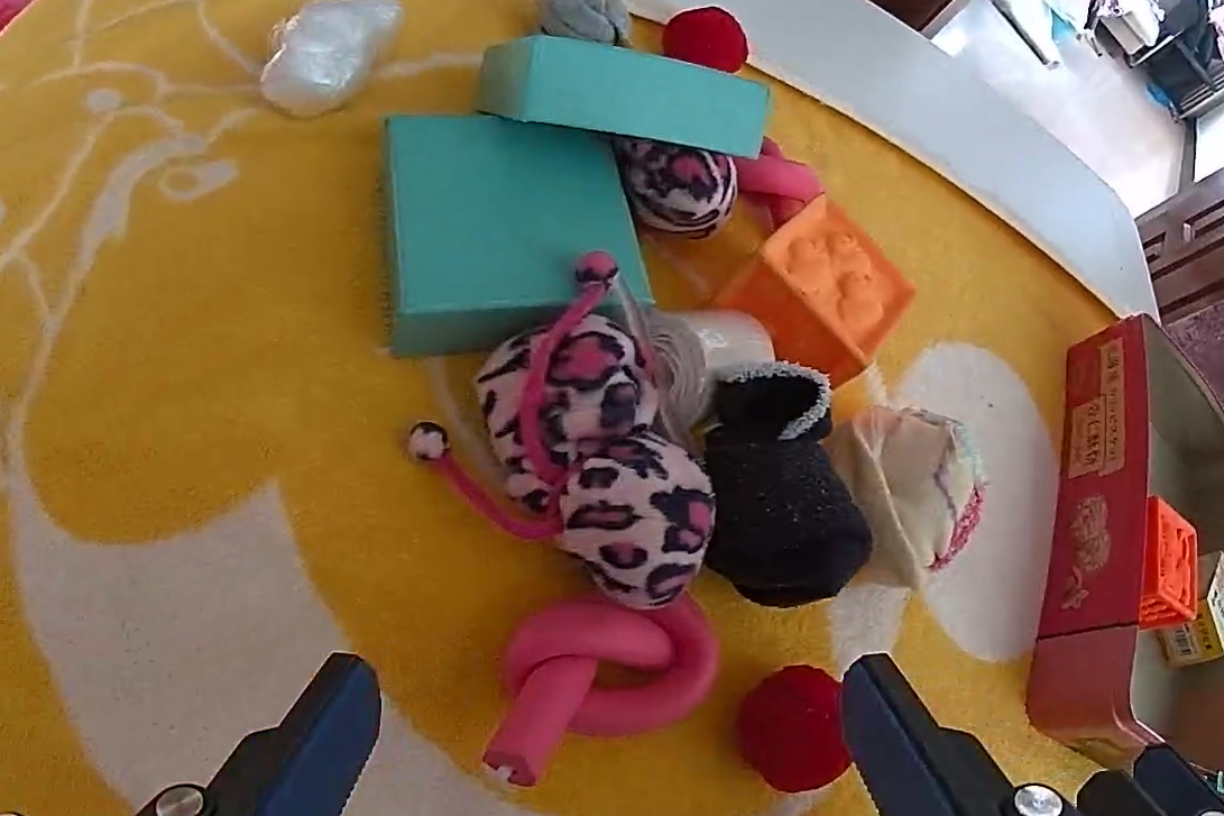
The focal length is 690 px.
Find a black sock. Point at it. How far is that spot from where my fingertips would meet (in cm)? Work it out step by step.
Where the fingertips would meet: at (608, 654), depth ≈ 13.1 cm
Black sock: at (773, 483), depth ≈ 19.9 cm
Ahead = object depth - fingertip depth = 19.9 - 13.1 = 6.8 cm
Right of the fingertips ≈ 4.8 cm
Down from the fingertips ≈ -3.2 cm
Total distance = sqrt(ahead^2 + right^2 + down^2) = sqrt(6.8^2 + 4.8^2 + (-3.2)^2) = 8.9 cm
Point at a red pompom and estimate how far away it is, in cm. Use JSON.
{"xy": [795, 724], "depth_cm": 19.5}
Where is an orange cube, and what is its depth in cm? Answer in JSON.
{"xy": [824, 286], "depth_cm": 22.2}
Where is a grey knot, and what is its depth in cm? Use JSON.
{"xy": [582, 8], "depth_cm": 24.5}
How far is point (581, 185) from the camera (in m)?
0.221
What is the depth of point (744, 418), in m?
0.207
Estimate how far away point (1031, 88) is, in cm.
198.6
